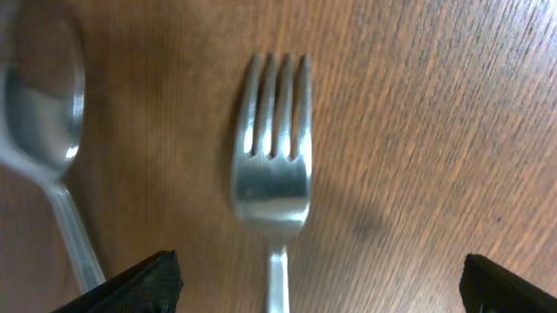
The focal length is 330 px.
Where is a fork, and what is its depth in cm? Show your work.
Pixel: (272, 150)
Edge pixels: (231, 192), (310, 192)
Apparent size = 310 − 231 = 79 px
True size ≈ 3.0 cm
Depth = focal length × true size / apparent size = 330 × 3.0 / 79 = 12.5 cm
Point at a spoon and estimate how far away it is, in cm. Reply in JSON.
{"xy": [41, 48], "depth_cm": 11.4}
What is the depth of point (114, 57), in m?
0.114
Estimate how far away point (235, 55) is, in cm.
11.0
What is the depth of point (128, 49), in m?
0.112
